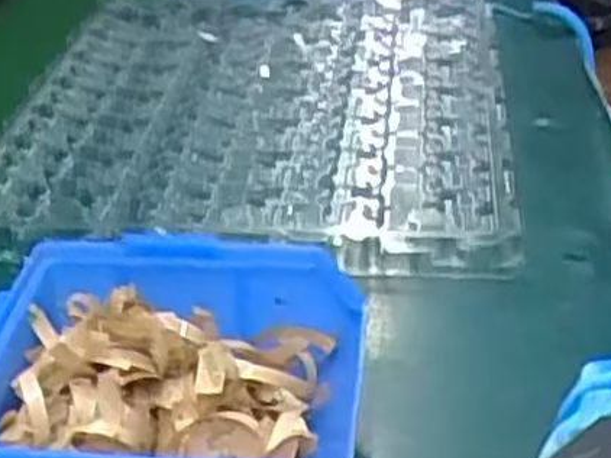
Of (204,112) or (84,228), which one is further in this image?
(204,112)

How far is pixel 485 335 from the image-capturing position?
467 mm

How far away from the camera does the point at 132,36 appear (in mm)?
747

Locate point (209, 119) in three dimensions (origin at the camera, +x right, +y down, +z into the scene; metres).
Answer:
(-0.059, -0.066, 0.639)

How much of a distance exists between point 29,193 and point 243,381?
0.767 ft

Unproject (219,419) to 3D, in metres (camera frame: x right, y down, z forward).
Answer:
(-0.030, 0.066, 0.357)

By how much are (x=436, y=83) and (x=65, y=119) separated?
0.785 feet

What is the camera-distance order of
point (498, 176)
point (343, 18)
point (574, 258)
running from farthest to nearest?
point (343, 18), point (498, 176), point (574, 258)

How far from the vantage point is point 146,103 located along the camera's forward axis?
0.662 meters

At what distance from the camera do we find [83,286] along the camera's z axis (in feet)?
1.336

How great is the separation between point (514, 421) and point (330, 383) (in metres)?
0.080

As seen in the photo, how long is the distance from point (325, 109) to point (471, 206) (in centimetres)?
13.5

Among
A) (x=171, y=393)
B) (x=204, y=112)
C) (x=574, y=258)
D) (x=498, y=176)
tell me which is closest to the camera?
(x=171, y=393)

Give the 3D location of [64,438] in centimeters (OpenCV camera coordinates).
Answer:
(-8.0, 7.0, 34.1)

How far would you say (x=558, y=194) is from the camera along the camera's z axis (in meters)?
0.558

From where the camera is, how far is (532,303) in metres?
0.482

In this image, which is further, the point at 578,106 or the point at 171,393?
the point at 578,106

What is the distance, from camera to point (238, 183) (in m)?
0.574

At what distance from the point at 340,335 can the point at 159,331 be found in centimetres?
7.4

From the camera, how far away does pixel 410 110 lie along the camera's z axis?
2.142ft

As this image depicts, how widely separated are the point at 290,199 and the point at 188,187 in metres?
0.057

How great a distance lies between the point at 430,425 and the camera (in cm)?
41.6

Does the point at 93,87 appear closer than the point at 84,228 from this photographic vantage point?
No
